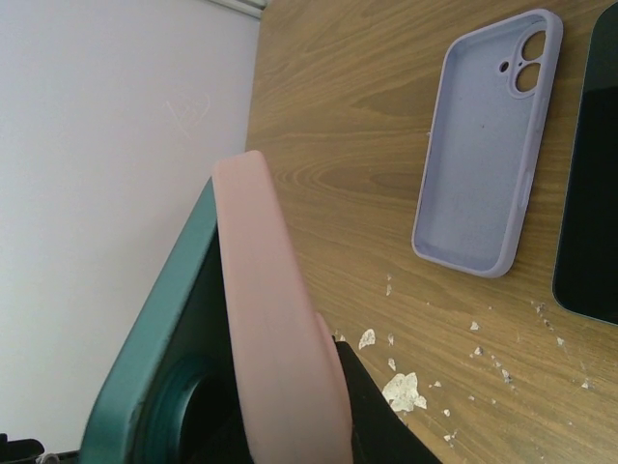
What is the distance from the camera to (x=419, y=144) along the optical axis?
292 millimetres

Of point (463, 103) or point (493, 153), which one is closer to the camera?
point (493, 153)

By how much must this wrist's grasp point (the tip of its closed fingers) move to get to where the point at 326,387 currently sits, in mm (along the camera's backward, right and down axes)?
(50, 1, -14)

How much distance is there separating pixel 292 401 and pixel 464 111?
251mm

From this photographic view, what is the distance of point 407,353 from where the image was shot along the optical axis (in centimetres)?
28.6

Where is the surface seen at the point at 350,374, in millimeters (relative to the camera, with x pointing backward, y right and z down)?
(-73, 8, 27)

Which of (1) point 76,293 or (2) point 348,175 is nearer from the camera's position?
(2) point 348,175

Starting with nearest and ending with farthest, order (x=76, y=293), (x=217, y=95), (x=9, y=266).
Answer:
(x=9, y=266) → (x=76, y=293) → (x=217, y=95)

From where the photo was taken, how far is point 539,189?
206 millimetres

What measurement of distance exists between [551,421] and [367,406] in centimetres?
18.6

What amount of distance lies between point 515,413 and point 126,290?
0.648 m

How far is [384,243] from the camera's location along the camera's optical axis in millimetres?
319

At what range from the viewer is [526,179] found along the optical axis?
0.680ft

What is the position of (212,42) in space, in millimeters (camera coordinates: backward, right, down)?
(-686, -178, -350)

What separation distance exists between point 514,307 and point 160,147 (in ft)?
2.061

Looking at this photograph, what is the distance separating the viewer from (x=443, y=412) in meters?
0.252

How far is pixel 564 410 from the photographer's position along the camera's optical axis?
0.613 ft

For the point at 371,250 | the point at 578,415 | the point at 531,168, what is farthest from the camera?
the point at 371,250

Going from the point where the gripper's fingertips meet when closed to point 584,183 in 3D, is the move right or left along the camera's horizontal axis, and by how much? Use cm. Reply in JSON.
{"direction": "right", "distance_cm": 13.1}

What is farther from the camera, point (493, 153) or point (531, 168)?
point (493, 153)

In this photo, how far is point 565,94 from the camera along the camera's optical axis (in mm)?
198

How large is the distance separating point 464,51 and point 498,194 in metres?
0.104

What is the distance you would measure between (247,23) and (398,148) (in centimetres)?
54.6

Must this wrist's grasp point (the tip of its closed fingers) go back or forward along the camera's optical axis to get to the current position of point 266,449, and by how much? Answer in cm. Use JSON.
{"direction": "back", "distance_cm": 4.3}

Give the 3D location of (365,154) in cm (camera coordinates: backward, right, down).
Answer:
(-35.3, 5.1, -7.4)

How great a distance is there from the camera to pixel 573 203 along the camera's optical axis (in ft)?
0.603

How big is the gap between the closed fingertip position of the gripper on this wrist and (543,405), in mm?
167
